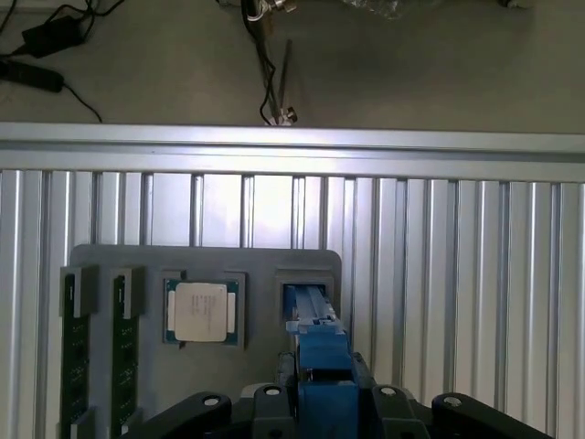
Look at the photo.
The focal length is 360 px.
measured depth of the surface at <360, 202> - 278 millimetres
measured depth of the surface at <550, 68> - 1128 millimetres
measured depth of the surface at <363, 37> - 1133 millimetres
measured depth of the surface at <275, 126> - 279 millimetres
